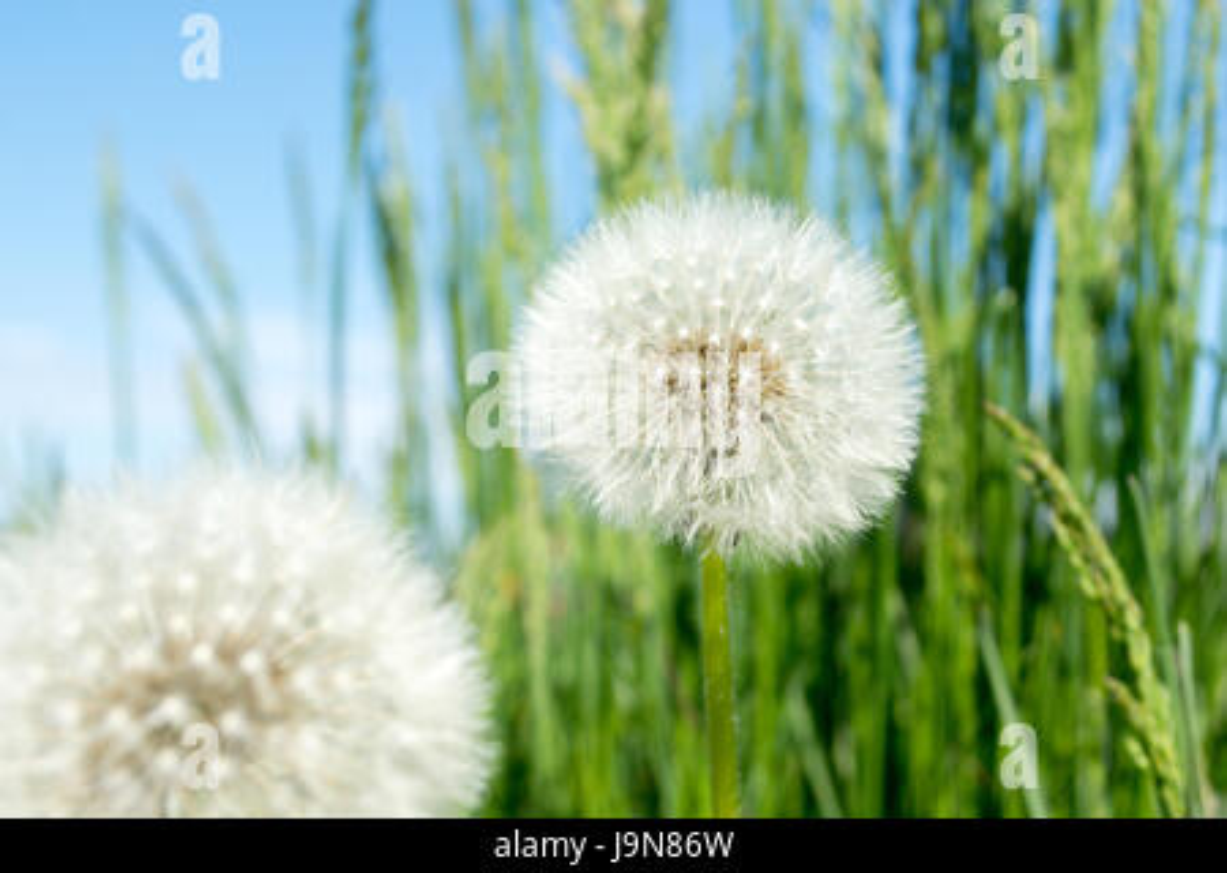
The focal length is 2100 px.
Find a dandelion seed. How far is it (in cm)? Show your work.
Location: (775, 331)
Edge pixels: (535, 298), (914, 451)
Apparent size = sqrt((914 - 535)^2 + (451 - 298)^2) = 409 px
True size ≈ 4.6 cm
Depth = focal length * true size / apparent size = 2100 * 4.6 / 409 = 23.6 cm
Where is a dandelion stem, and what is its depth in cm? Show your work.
Location: (718, 688)
Edge pixels: (713, 549), (726, 817)
Apparent size = sqrt((726 - 713)^2 + (817 - 549)^2) = 268 px
True size ≈ 2.9 cm
Depth = focal length * true size / apparent size = 2100 * 2.9 / 268 = 22.7 cm
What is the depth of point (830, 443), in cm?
23.7
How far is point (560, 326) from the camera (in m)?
0.24
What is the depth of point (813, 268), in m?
0.24
